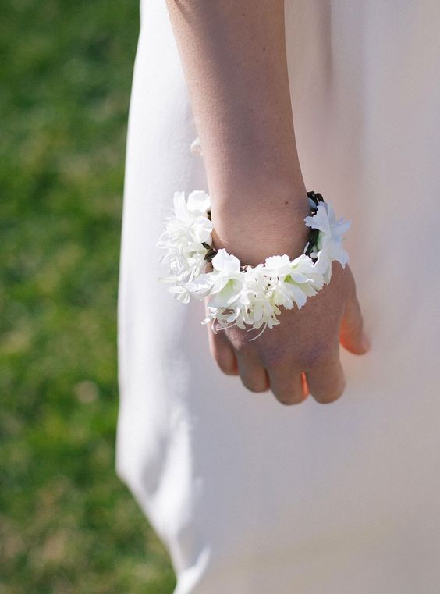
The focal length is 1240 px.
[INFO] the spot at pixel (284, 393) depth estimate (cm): 78.6
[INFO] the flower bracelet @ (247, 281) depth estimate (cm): 71.9
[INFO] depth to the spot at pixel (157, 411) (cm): 90.0
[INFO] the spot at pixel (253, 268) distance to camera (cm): 73.8
